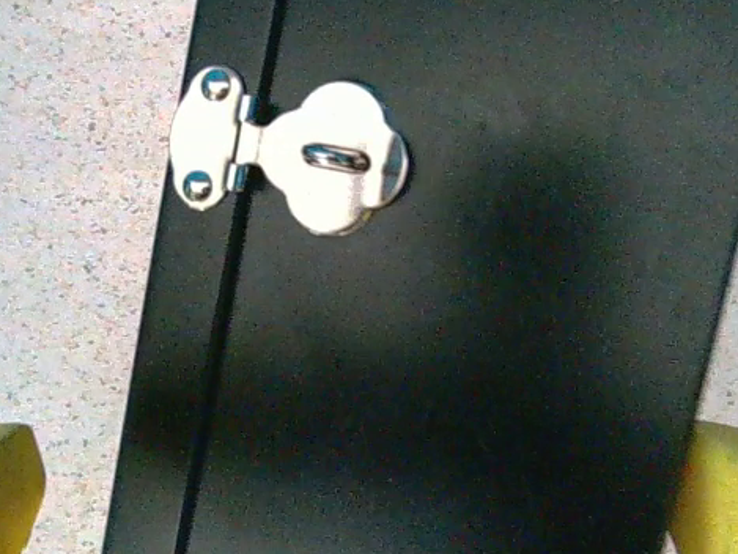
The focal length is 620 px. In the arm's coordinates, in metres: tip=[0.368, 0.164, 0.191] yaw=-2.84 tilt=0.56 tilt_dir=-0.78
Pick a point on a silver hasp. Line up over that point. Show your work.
Silver hasp: at (301, 158)
Going straight down, the gripper lands at: (351, 449)
Offset right in the image ≈ -0.007 m
Offset up in the image ≈ 0.046 m
Image right, in the arm's axes = (cos(yaw), sin(yaw)) = (cos(-2.84), sin(-2.84)) = (-0.955, -0.297)
Image up, in the arm's axes = (-sin(yaw), cos(yaw)) = (0.297, -0.955)
Move = offset right * image right + offset up * image up = -0.007 * (-0.955, -0.297) + 0.046 * (0.297, -0.955) = (0.020, -0.042) m
New position = tip + move = (0.368, 0.164) + (0.020, -0.042) = (0.388, 0.122) m
Length of the move = sqrt(0.020^2 + (-0.042)^2) = 0.047 m
Lined up already (within 0.02 m)? 0.047 >= 0.02, so no
